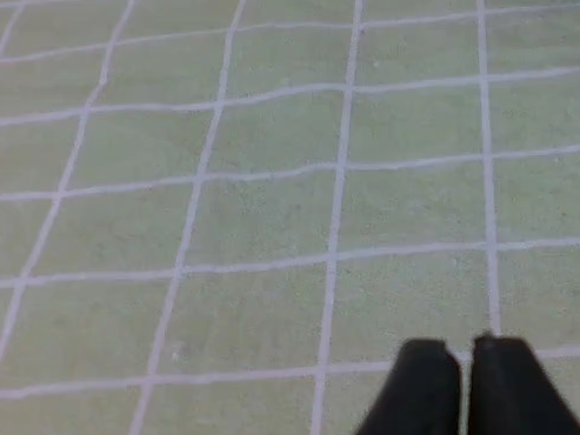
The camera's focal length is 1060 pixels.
Q: dist point (239, 280) to the checked cloth at (246, 186)? [centimeters]
A: 4.1 centimeters
Q: Quick one: depth of point (302, 81)? [centimeters]
A: 38.7 centimeters
Q: Quick one: depth of the checked cloth at (246, 186)? [centimeters]
A: 35.3 centimeters
Q: Range to point (225, 306)? [centimeters]
A: 31.7 centimeters
Q: Depth reading at point (308, 354)? [centimeters]
A: 29.8 centimeters
Q: Judging from the image, how far is point (88, 225) from point (13, 216)? [centimeters]
A: 2.8 centimeters
